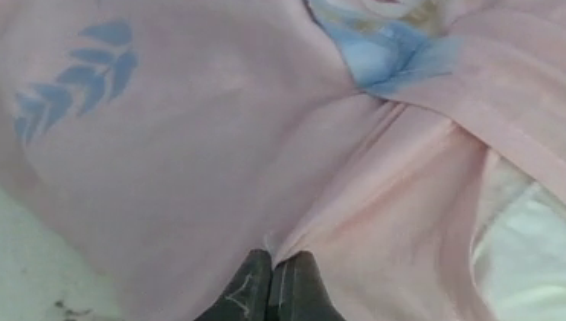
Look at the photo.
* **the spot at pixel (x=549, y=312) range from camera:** 162 millimetres
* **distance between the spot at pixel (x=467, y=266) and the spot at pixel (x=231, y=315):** 71 millimetres
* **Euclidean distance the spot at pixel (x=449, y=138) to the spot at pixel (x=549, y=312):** 51 millimetres
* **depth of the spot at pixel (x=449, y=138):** 163 millimetres
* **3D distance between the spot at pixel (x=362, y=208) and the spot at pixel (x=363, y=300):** 22 millimetres
